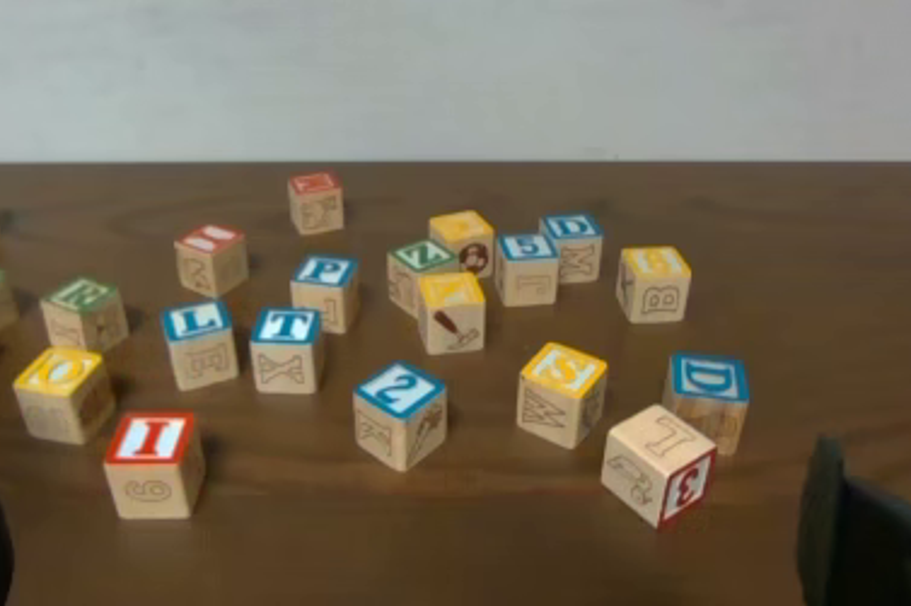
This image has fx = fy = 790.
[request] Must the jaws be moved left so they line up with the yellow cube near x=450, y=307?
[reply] No.
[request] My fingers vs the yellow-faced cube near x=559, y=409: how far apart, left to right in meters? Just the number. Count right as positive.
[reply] 0.069
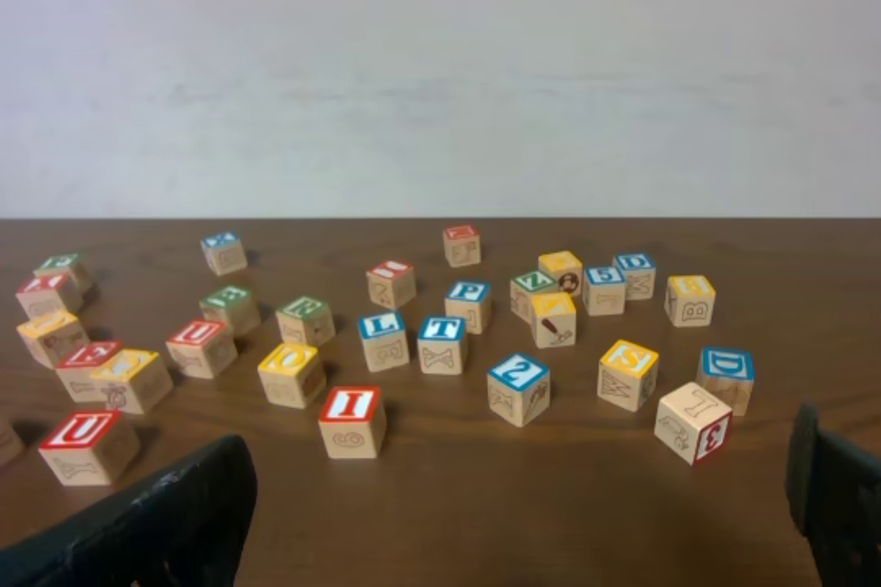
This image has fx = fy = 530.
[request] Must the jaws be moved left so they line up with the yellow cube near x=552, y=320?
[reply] No.
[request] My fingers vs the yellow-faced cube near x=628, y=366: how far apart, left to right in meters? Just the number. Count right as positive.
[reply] 0.071
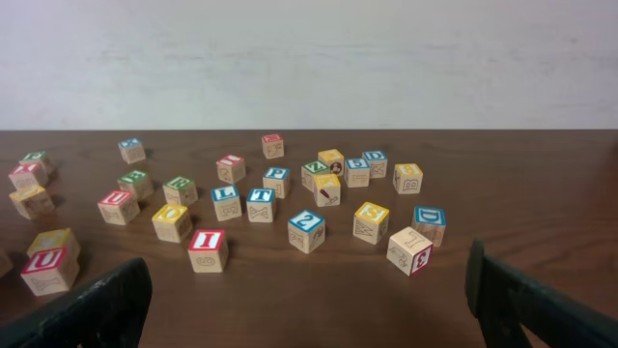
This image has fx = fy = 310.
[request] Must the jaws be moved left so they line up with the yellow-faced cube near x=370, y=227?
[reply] No.
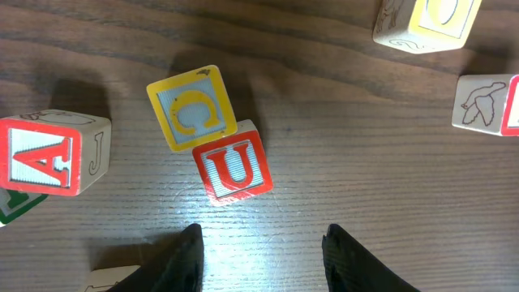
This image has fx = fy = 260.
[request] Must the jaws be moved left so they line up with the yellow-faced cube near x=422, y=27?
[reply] No.
